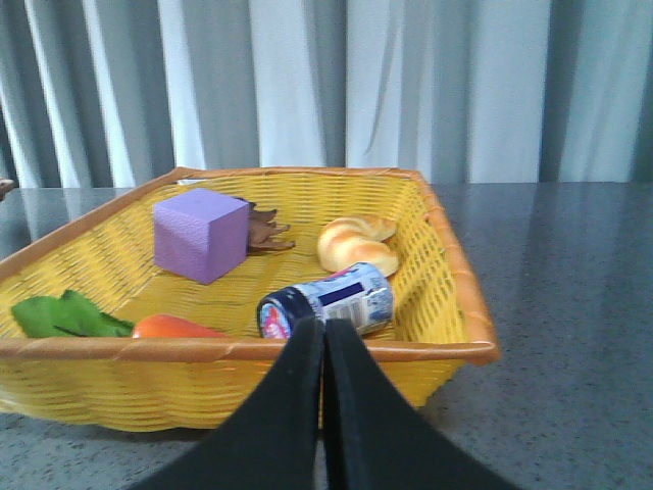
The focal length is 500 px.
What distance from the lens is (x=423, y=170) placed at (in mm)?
746

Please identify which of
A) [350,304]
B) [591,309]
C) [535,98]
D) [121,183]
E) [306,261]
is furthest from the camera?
[121,183]

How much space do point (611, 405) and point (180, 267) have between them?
0.339m

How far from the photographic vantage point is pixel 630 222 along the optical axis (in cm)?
57.2

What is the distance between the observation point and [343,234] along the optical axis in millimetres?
440

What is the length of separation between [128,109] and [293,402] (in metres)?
0.766

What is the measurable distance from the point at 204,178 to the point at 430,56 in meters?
0.355

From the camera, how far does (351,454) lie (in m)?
0.064

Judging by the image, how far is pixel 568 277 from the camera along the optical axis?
1.470ft

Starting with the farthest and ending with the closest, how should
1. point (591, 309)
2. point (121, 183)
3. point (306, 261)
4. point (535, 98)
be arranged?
point (121, 183)
point (535, 98)
point (306, 261)
point (591, 309)

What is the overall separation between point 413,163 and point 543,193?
0.593 feet

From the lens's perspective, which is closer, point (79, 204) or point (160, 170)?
point (79, 204)

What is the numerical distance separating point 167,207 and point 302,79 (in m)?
0.348

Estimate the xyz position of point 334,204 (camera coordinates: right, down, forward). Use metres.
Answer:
(0.012, -0.032, 0.567)

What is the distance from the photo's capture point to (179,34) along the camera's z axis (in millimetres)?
702

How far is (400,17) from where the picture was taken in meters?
0.660

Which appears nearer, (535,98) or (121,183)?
(535,98)

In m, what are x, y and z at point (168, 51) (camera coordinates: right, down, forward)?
(-0.219, -0.257, 0.717)

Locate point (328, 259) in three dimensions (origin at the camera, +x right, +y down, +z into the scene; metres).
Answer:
(0.004, 0.024, 0.445)

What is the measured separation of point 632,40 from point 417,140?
11.50 inches

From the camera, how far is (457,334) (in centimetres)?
25.3

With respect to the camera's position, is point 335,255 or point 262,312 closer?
point 262,312

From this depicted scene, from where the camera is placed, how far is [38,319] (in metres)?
0.274
